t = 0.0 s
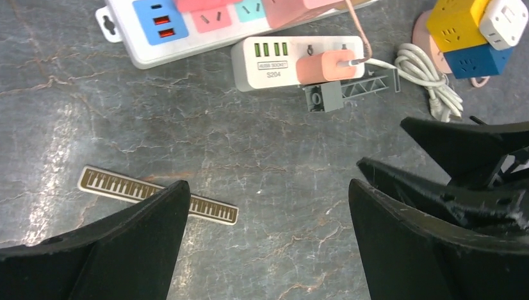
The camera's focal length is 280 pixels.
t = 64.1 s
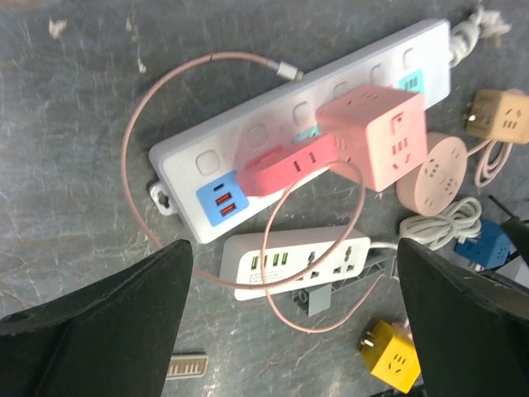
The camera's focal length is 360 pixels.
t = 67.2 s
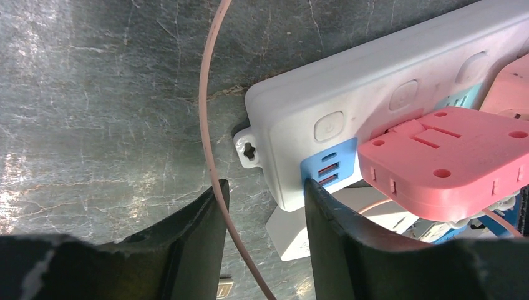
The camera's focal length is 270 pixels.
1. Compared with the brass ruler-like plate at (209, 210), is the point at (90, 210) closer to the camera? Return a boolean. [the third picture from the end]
True
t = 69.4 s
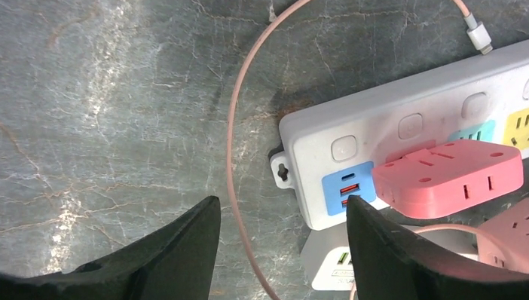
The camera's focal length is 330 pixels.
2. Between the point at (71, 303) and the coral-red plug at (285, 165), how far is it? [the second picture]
152 mm
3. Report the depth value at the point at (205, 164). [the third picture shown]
Depth: 152 mm.
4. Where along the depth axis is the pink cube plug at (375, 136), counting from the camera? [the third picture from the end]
Approximately 244 mm.
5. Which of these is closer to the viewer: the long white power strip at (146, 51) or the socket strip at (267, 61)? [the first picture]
the long white power strip
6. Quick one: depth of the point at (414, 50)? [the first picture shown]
Roughly 372 mm.
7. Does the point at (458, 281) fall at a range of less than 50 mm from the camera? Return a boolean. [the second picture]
False
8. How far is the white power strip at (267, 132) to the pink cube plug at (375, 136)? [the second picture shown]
Close to 79 mm.
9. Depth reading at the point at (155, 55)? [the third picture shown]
I'd say 104 mm.
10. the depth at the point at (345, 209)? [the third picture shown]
Somewhere near 99 mm.
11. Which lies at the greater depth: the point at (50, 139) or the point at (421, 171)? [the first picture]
My answer is the point at (421, 171).
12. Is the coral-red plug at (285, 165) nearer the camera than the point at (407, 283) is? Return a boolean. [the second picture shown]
False
